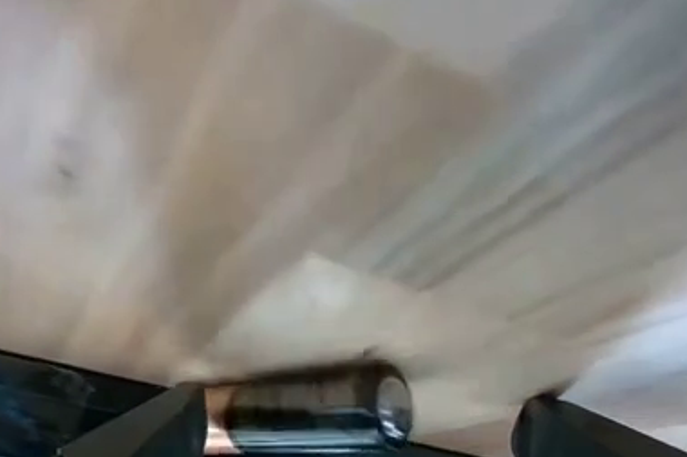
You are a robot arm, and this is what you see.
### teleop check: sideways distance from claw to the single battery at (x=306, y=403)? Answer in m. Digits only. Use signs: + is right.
-0.011

